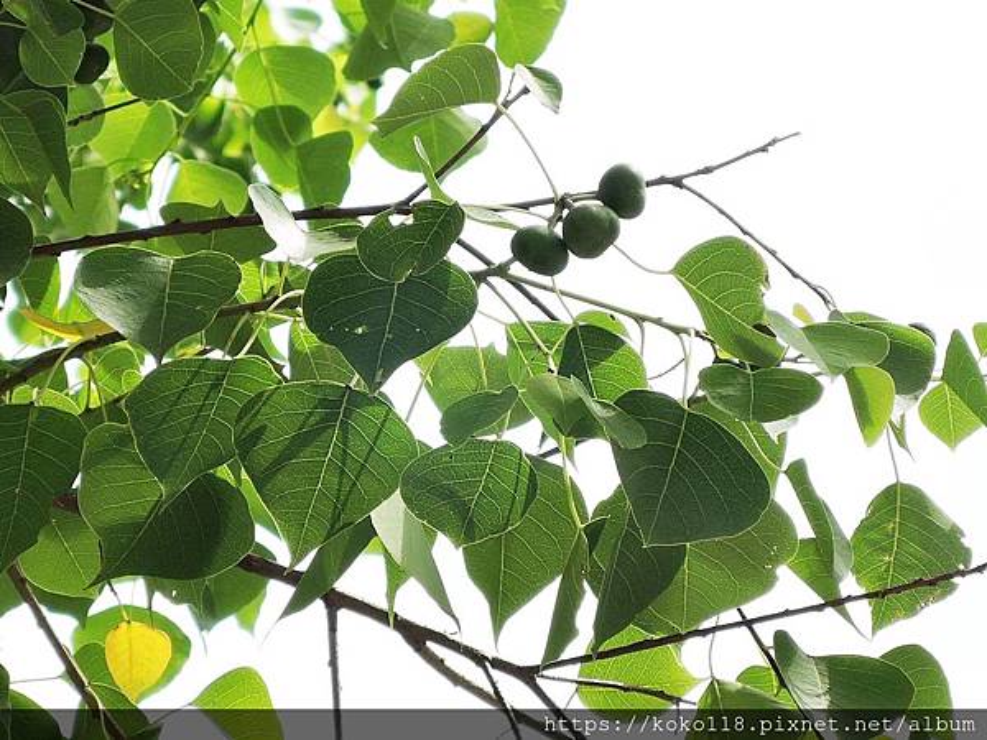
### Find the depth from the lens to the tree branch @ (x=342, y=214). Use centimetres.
About 62.9 centimetres

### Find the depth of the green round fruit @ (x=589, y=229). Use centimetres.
About 58.2 centimetres

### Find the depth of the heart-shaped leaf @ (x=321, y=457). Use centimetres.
About 55.1 centimetres

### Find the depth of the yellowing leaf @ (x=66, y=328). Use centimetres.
About 65.6 centimetres

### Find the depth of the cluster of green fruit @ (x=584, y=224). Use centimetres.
About 58.2 centimetres

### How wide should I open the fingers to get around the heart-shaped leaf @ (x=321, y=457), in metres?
About 0.048 metres

